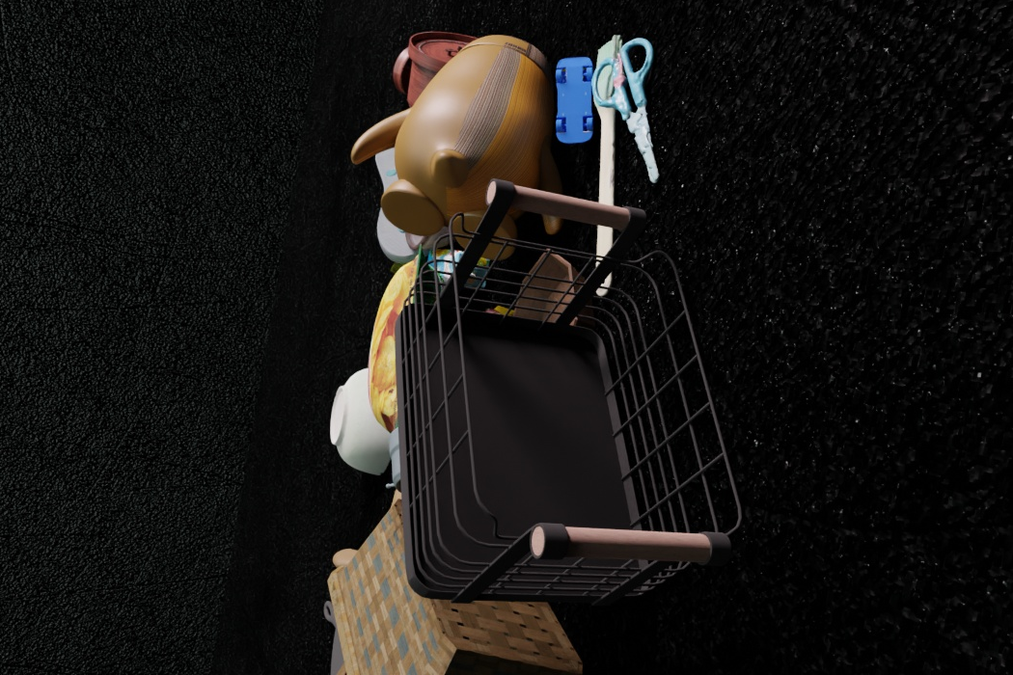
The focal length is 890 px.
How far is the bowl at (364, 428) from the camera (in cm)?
123.6
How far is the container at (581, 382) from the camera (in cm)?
54.6
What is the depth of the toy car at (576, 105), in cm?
77.2
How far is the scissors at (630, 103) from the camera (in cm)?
66.9
